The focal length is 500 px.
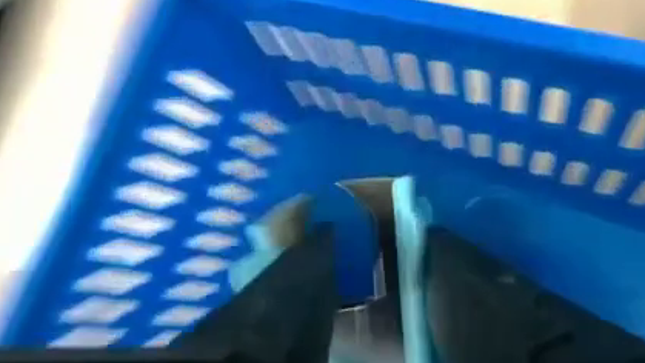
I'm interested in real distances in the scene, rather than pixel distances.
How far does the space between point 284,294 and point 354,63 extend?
0.193 ft

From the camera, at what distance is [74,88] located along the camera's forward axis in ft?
0.60

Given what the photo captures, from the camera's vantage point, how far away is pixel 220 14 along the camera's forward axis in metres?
0.12

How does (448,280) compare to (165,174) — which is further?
(165,174)

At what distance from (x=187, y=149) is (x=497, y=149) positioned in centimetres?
7.5

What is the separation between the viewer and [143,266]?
0.12 metres

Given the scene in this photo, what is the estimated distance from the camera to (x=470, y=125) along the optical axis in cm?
11.4

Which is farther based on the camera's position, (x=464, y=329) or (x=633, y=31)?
(x=633, y=31)

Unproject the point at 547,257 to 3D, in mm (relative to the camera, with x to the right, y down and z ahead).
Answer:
(53, 18, 118)

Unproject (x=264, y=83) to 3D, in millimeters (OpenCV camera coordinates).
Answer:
(-16, -26, 132)

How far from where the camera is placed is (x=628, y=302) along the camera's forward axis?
110 mm

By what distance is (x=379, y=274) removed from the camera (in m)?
0.11

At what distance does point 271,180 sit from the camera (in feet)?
0.47

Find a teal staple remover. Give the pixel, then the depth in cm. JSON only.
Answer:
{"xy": [405, 280], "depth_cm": 10.8}

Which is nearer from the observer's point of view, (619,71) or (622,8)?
(619,71)

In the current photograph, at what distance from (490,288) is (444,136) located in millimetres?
58

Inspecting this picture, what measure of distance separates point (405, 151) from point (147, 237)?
69 millimetres

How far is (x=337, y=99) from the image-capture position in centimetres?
13.2
